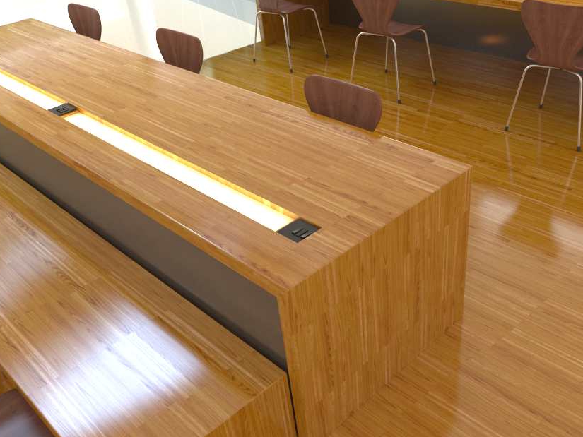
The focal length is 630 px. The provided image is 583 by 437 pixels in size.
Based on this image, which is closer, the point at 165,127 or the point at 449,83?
the point at 165,127

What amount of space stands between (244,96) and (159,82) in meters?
0.46

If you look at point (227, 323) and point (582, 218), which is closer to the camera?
point (227, 323)

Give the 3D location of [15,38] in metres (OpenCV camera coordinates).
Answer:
(-1.54, -1.00, 3.59)

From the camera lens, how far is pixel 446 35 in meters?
4.56

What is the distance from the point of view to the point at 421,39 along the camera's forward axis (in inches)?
187

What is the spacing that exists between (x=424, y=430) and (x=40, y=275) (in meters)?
1.37

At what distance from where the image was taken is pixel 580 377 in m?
1.91

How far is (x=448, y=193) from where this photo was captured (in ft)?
6.00

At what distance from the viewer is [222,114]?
7.84 ft

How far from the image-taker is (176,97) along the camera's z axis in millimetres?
2583

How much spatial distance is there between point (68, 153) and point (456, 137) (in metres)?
2.02

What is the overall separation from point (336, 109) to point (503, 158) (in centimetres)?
117

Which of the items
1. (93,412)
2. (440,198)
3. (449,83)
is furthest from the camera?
(449,83)

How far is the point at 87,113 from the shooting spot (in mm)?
2555

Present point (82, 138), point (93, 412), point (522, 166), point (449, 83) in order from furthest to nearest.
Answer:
point (449, 83), point (522, 166), point (82, 138), point (93, 412)

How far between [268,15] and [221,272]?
11.9ft

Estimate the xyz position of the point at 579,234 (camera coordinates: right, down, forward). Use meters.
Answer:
(1.18, 0.06, 2.52)

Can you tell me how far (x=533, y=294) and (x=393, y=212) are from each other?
87 cm

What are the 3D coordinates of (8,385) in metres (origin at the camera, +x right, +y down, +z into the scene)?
(-1.16, 0.68, 2.59)

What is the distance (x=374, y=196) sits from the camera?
70.1 inches

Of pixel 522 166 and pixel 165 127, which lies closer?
pixel 165 127

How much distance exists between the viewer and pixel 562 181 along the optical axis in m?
2.87
